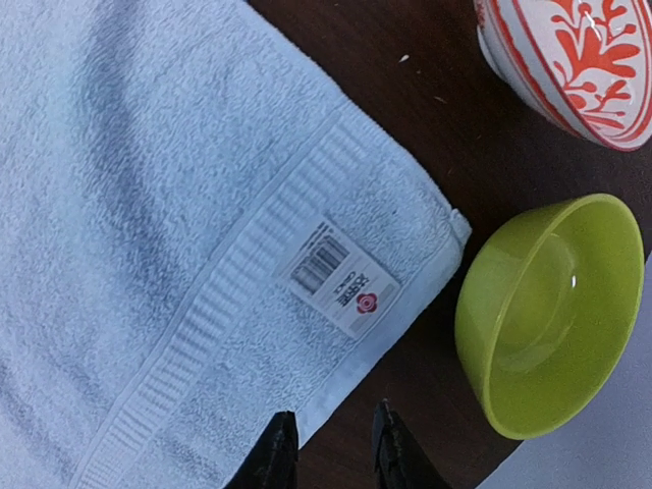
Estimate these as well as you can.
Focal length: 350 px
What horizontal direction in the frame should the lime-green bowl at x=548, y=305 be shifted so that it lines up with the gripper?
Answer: left
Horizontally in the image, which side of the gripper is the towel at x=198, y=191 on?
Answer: left
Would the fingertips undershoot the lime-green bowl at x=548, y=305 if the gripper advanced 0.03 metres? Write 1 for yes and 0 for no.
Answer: 1
